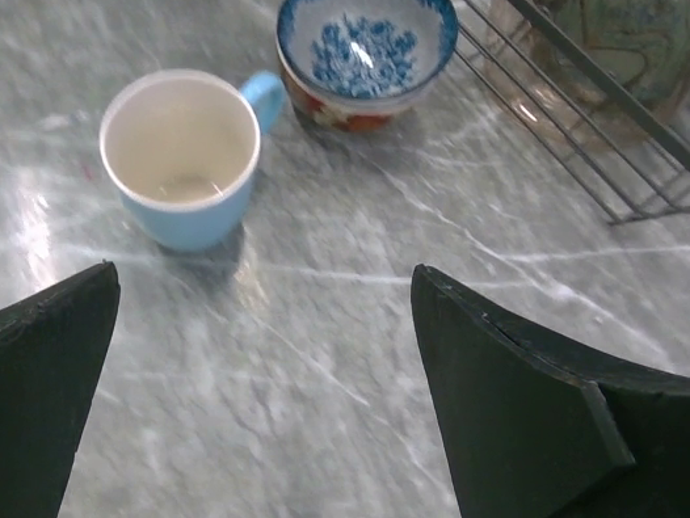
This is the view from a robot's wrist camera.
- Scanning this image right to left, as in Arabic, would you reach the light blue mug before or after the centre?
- After.
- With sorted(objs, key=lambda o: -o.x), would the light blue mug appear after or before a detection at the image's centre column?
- After.
